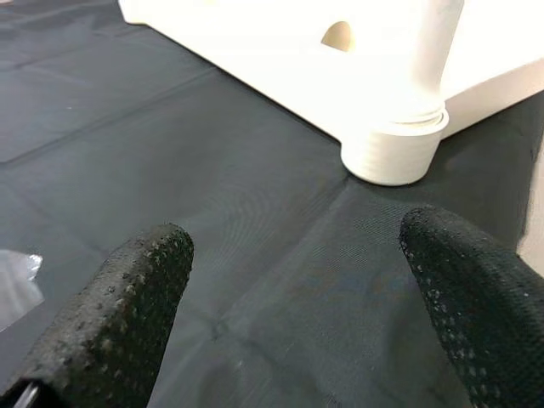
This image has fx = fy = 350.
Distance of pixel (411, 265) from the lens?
9.7 cm.
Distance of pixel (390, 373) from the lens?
14.3 cm.
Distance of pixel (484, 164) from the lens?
24.6 cm.
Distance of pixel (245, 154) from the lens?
25.4 cm.
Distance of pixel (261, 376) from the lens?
14.3 cm.
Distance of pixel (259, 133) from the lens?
27.3 cm.
